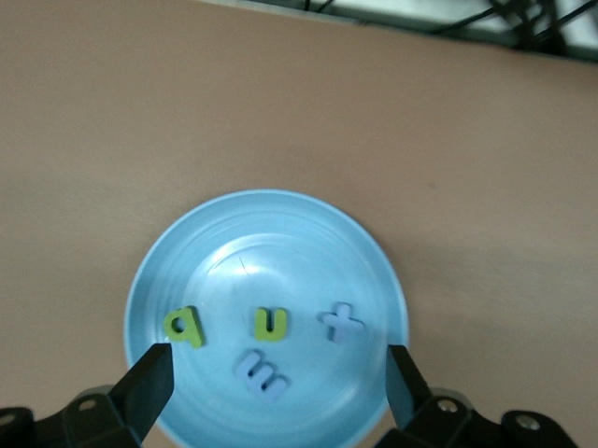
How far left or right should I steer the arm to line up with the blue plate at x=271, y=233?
0.013 m to the left
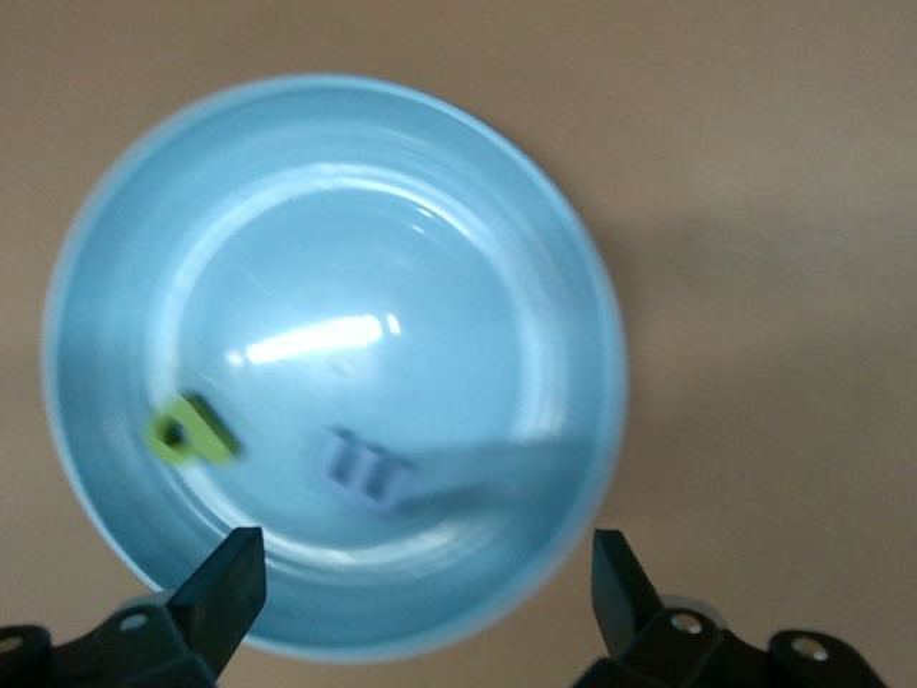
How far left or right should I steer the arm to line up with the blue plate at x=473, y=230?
0.014 m to the right
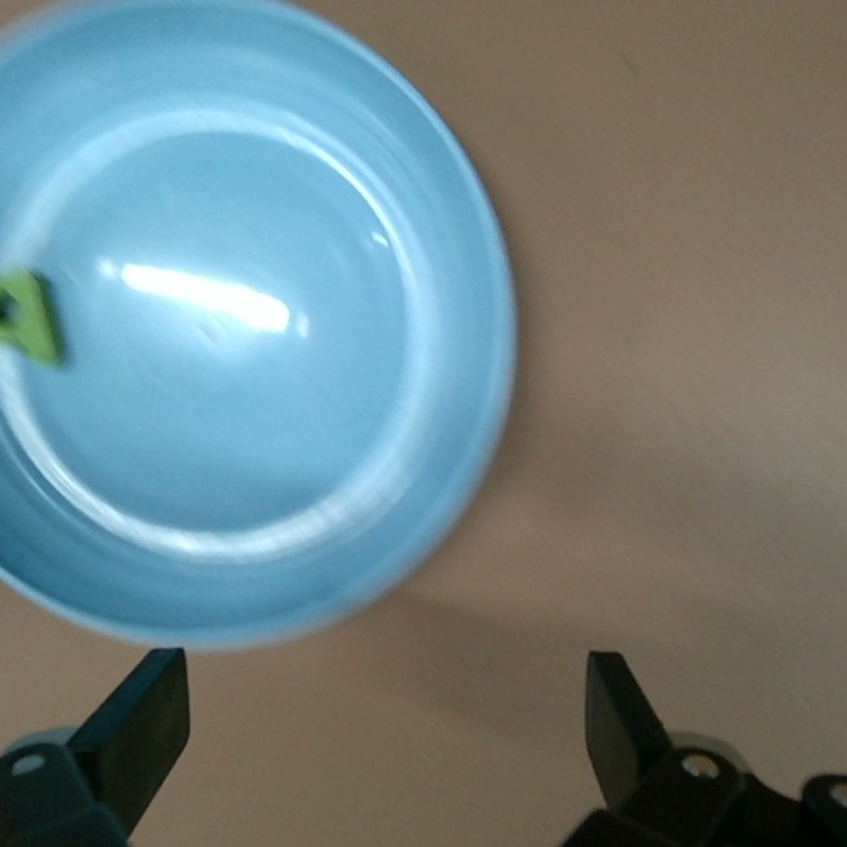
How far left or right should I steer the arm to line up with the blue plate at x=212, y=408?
0.063 m to the left
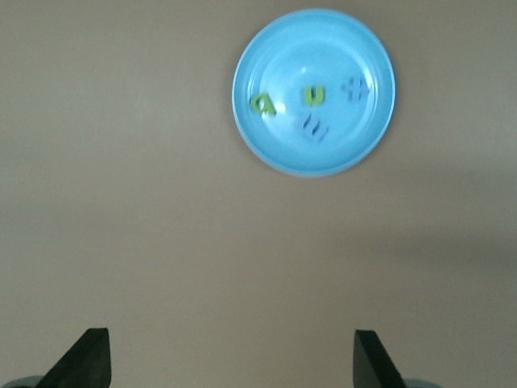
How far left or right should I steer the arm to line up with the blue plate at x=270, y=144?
0.027 m to the right
